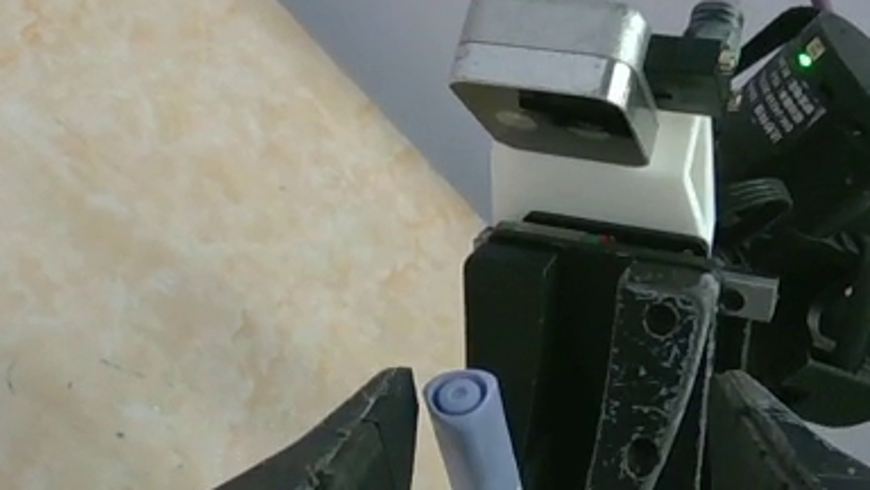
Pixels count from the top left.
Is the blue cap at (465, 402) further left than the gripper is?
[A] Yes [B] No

[A]

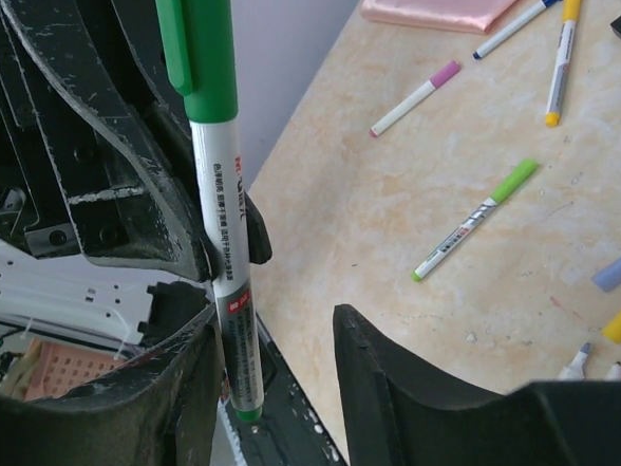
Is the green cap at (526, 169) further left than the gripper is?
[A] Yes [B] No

[B]

